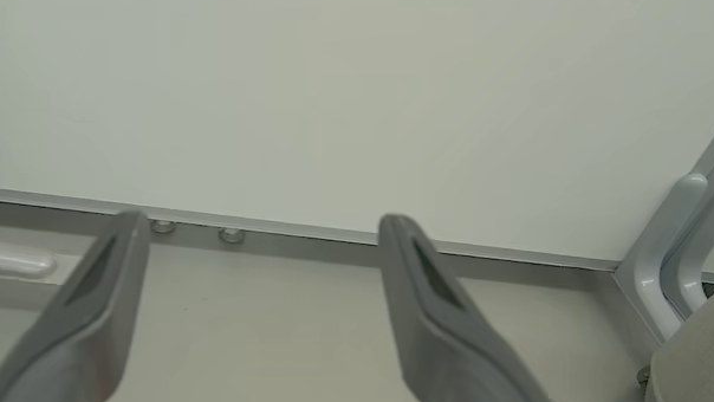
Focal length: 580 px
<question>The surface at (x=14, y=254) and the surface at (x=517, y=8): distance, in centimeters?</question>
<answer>Roughly 58.6 centimeters in a straight line.</answer>
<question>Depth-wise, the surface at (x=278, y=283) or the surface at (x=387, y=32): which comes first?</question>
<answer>Should be the surface at (x=387, y=32).</answer>
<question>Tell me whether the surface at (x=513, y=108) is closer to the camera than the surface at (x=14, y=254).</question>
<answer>Nope.</answer>
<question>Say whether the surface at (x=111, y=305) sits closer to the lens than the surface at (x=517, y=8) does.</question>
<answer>Yep.</answer>
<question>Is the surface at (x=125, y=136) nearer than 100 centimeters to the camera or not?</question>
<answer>Yep.</answer>
